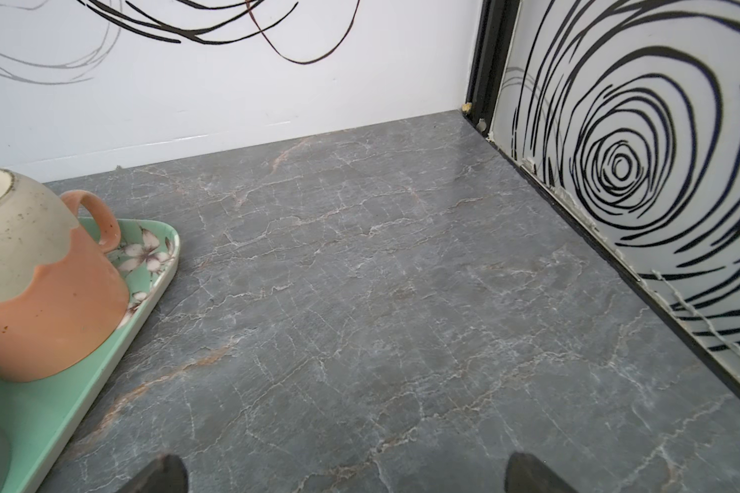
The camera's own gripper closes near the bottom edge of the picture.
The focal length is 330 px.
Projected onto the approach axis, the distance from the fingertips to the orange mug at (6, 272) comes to nine centimetres.
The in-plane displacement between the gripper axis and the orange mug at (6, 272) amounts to eighteen centimetres to the left and one centimetre up.
